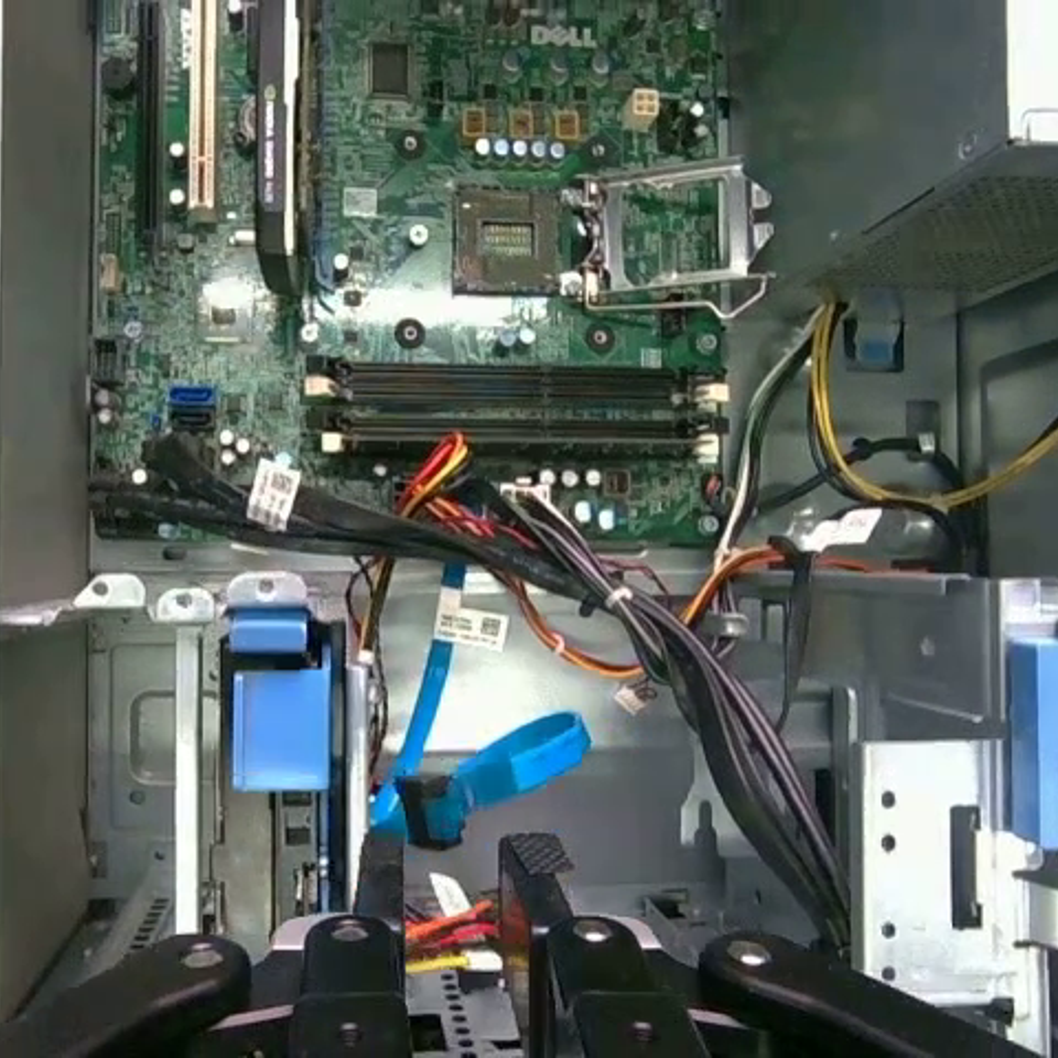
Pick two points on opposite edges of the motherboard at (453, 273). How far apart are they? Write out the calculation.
Real size ≈ 23.2 cm
Edge pixels: (95, 273), (713, 273)
Size in pixels = 713 - 95 = 618 px
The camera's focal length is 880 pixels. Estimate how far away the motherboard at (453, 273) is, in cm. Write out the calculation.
Depth = focal length × real size / size in pixels = 880 × 23.2 / 618 = 33.0 cm
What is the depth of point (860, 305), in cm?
34.2
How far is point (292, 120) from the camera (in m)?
0.269
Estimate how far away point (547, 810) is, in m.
0.356
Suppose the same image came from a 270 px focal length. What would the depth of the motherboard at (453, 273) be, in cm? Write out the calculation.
Depth = focal length × real size / size in pixels = 270 × 23.2 / 618 = 10.1 cm
